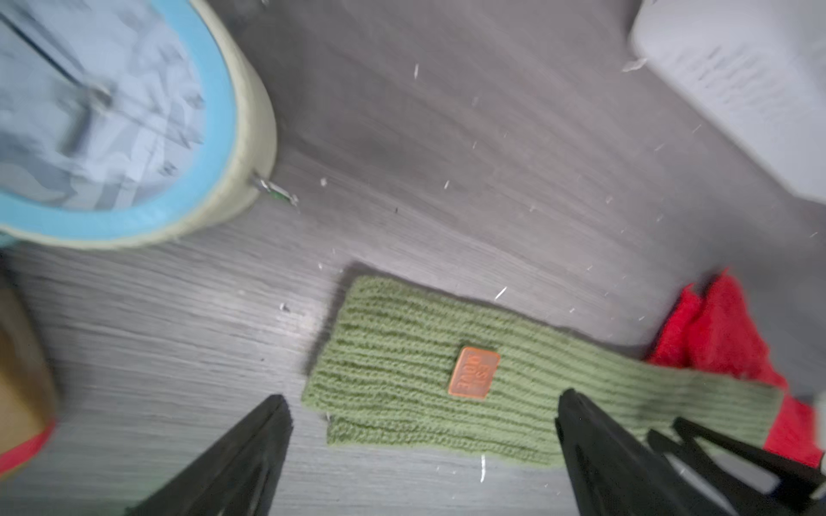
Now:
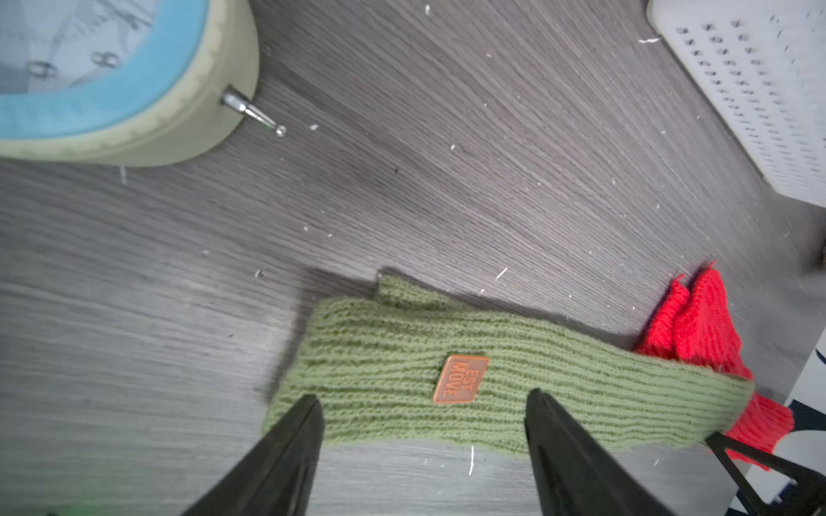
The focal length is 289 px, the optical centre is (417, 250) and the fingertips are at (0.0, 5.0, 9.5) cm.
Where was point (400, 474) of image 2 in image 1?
[414, 479]
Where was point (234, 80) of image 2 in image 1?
[257, 165]
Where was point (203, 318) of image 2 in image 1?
[239, 346]
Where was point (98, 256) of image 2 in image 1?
[159, 300]
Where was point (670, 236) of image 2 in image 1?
[675, 246]
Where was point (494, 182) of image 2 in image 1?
[487, 212]
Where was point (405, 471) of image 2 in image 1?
[418, 477]
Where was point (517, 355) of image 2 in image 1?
[525, 358]
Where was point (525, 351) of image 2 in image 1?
[532, 355]
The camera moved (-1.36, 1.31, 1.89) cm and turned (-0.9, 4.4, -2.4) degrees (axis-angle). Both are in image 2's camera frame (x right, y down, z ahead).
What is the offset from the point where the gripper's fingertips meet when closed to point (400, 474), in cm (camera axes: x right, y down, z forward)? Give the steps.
In image 1: (414, 479)
Lens distortion: small, but non-square pixels can throw off triangulation
Depth ~ 18.8 cm
Right of the camera ~ -1.1 cm
Down from the camera ~ 13.7 cm
Offset = (right, down, depth) - fingertips = (-1.1, 13.7, 18.8) - (0.0, 5.0, 9.5) = (-1.1, 8.7, 9.3) cm
Between the fingers? no
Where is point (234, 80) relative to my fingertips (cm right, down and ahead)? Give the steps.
In image 1: (257, 165)
Lens distortion: small
Without the rotation = (257, 165) rotated by (0.9, -4.4, 2.4) degrees = (230, 148)
Shift in y = 148 - 80 = 68 px
Pixels from centre = 148 - 250 = -102 px
Depth = (focal length * move down - pixels from centre * move ahead) / shift = (289 * 1.31 - (-102) * 1.89) / 68 = (378.59 - (-192.78)) / 68 = 571.37 / 68 = 8.4 cm
Right of the camera ~ -5.3 cm
Down from the camera ~ -4.6 cm
Offset = (right, down, depth) - fingertips = (-5.3, -4.6, 8.4) - (0.0, 5.0, 9.5) = (-5.3, -9.6, -1.1) cm
Between the fingers? no
